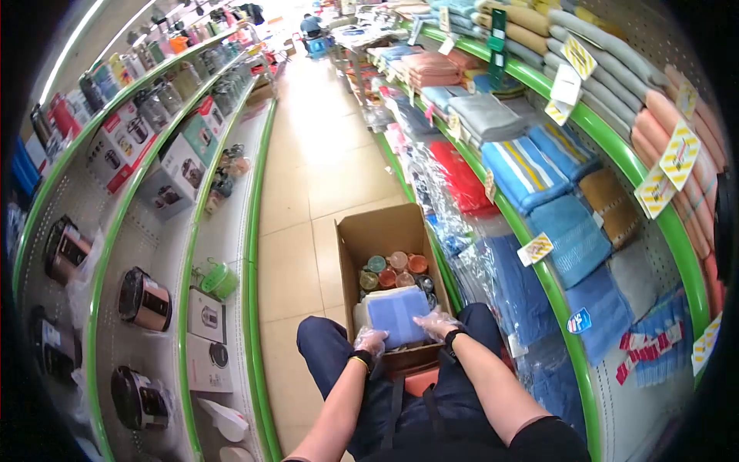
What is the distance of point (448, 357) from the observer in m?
0.495

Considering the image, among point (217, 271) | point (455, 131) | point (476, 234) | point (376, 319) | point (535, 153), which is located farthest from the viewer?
point (217, 271)

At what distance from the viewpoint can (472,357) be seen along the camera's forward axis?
1.268 ft

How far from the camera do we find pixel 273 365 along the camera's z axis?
1.001m

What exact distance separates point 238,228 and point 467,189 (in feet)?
4.343

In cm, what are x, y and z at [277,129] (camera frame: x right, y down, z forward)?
(-108.2, -111.9, 244.1)

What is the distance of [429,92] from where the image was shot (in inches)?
28.98

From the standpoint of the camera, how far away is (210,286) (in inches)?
41.95

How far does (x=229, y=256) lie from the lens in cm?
122.8

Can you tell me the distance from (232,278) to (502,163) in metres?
1.238

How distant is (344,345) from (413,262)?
2.125ft

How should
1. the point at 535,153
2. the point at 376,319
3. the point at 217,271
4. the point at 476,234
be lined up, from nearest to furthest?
the point at 535,153, the point at 376,319, the point at 476,234, the point at 217,271

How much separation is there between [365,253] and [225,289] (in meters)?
0.766

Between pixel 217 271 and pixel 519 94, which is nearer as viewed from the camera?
pixel 519 94

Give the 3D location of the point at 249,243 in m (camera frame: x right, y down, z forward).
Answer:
(-0.752, 0.108, 1.344)

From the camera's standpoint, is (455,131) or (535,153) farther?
(455,131)

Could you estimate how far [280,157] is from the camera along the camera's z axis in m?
2.097

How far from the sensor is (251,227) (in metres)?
1.418

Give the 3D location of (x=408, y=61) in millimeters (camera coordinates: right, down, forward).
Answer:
(144, -640, 758)

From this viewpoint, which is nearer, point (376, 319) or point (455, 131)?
point (455, 131)

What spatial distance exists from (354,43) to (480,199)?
1343 mm

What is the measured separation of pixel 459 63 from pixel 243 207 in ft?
4.978

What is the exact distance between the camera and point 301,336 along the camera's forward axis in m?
0.589
